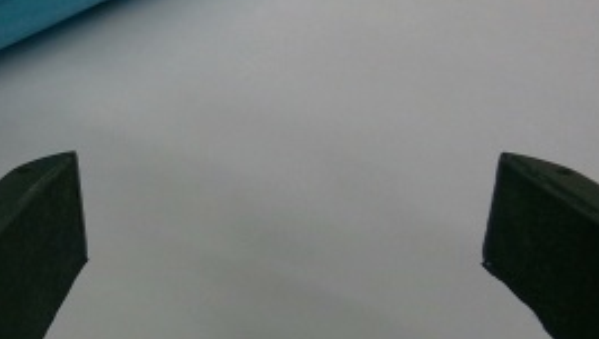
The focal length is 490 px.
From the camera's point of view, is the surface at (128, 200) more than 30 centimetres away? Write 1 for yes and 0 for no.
0
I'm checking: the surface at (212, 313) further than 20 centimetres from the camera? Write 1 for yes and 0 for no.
0
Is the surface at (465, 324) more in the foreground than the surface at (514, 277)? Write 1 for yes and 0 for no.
0
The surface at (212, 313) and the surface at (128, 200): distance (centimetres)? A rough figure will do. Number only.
5
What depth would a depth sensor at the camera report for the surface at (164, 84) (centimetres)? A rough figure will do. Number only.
19
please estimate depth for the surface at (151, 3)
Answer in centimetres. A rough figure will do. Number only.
22
